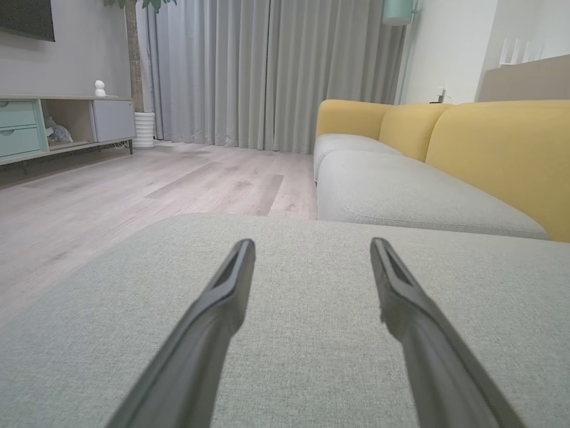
Input: Estimate the distance from the camera to the spot at pixel column 25, row 329. (Unit: centimeters)
Output: The spot at pixel column 25, row 329 sits about 26.0cm away.
Input: Estimate the distance from the camera to the spot at pixel column 462, row 297. (Unit: centimeters)
Output: The spot at pixel column 462, row 297 sits about 28.8cm away.
Input: Estimate the distance from the camera to the spot at pixel column 133, row 90. (Unit: centimeters)
Output: The spot at pixel column 133, row 90 sits about 312.3cm away.
Input: Estimate the distance from the camera to the spot at pixel column 56, row 301. (Unit: centimeters)
Output: The spot at pixel column 56, row 301 sits about 29.8cm away.
Input: Estimate the distance from the camera to the spot at pixel column 294, row 89. (Unit: centimeters)
Output: The spot at pixel column 294, row 89 sits about 362.3cm away.
Input: Estimate the distance from the camera to the spot at pixel column 374, row 370. (Unit: centimeters)
Output: The spot at pixel column 374, row 370 sits about 21.1cm away.
Input: From the camera, how far is the spot at pixel column 98, row 135, in centimeters?
Output: Its depth is about 240.5cm.
